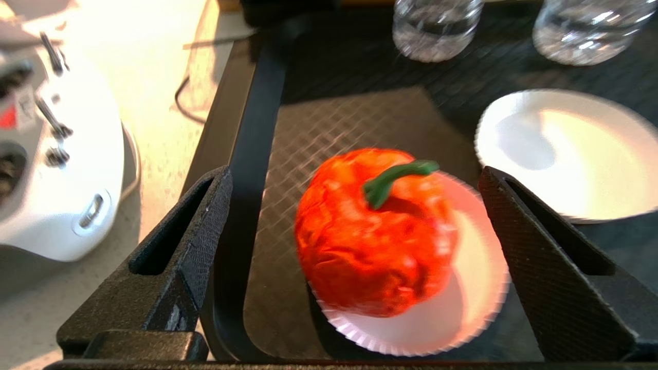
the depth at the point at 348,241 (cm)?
around 13 centimeters
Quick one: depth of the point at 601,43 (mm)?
around 239 millimeters
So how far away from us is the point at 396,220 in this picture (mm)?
around 130 millimeters
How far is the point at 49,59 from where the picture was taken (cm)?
around 21 centimeters
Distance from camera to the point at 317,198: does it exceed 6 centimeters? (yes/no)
yes
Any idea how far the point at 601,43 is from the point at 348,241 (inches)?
around 10 inches
